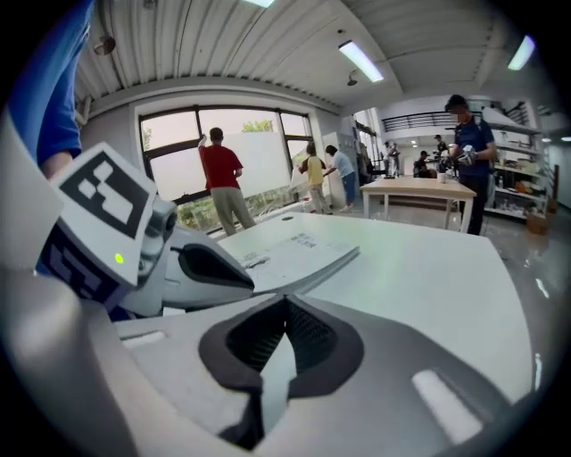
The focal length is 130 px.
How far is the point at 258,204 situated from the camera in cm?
265.7

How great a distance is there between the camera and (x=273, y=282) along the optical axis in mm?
221

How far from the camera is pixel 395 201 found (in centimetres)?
273.1

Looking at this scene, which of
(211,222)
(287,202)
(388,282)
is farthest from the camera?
(287,202)

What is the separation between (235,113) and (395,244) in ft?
9.881

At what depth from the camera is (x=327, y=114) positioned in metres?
2.933

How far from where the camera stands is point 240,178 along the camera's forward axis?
231.0cm

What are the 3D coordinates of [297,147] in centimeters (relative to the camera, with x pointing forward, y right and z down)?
(292.0, 25.8, -192.2)

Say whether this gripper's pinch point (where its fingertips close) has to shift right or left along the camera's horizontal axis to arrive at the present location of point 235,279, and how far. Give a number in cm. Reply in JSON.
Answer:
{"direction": "left", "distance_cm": 5.6}

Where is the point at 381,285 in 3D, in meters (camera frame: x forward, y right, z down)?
(0.181, 0.152, 0.091)

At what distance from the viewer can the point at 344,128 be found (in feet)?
11.332

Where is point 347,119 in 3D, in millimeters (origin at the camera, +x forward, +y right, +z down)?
(3497, 2005, -3609)

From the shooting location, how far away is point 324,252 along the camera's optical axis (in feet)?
0.931

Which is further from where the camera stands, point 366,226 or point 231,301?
point 366,226

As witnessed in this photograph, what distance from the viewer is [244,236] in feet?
1.695

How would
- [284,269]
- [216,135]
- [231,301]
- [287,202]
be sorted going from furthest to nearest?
[287,202]
[216,135]
[284,269]
[231,301]

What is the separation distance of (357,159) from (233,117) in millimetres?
3404

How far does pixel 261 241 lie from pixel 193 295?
340 millimetres

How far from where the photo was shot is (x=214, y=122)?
5.899ft

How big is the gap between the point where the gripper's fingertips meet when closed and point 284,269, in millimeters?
149

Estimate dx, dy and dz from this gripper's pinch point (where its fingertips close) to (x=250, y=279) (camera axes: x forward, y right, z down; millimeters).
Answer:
(56, -39, 12)

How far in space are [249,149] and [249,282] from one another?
2.717 meters

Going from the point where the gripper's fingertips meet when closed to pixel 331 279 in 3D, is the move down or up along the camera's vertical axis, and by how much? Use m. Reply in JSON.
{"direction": "down", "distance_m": 0.037}

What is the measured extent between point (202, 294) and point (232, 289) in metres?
0.034

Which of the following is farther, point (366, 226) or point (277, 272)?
point (366, 226)

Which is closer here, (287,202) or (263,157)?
(263,157)

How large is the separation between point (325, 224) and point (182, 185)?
2300mm
